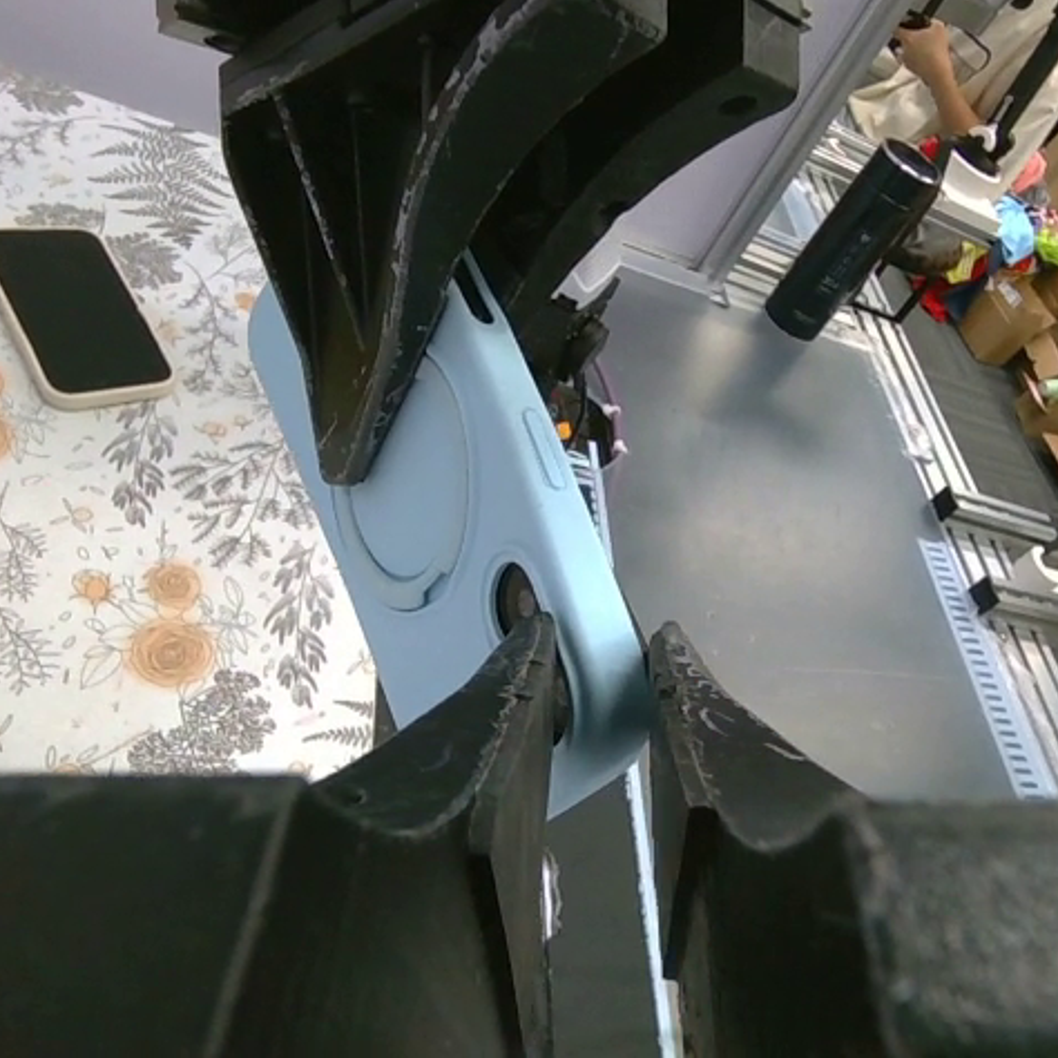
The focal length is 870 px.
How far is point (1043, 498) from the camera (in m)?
2.732
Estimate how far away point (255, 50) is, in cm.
16.2
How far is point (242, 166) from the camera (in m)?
0.175
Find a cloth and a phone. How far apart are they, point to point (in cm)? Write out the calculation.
Cloth: pixel (896, 108), depth ≈ 149.6 cm
Phone: pixel (85, 342), depth ≈ 53.2 cm
Offset across the image ≈ 102.7 cm
Depth offset = 149.6 - 53.2 = 96.4 cm
Total distance = √(offset across the image² + depth offset²) = √(102.7² + 96.4²) = 140.9 cm
